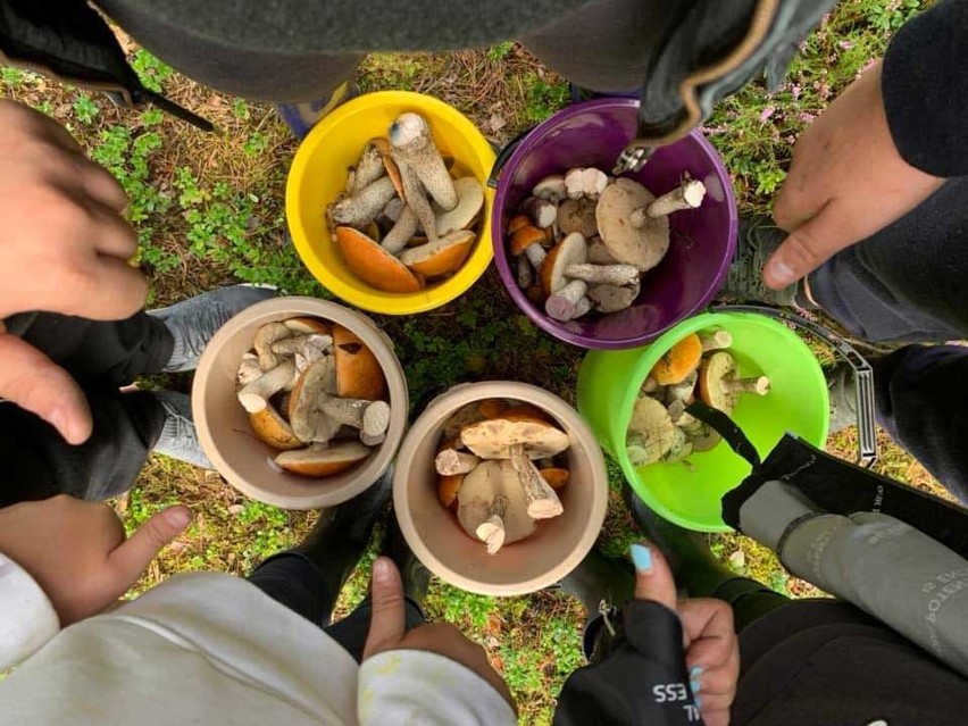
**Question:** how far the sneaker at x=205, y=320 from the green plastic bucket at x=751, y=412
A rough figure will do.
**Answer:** ~26 inches

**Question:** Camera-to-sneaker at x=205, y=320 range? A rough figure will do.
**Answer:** ~47 inches

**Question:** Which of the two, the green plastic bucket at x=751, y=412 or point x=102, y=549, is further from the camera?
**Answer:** The green plastic bucket at x=751, y=412

